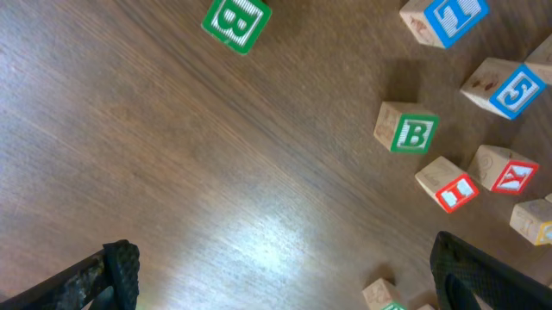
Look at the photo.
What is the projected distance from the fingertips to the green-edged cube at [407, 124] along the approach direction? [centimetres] 11.6 cm.
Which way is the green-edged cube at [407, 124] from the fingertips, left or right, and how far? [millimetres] Right 93 mm.
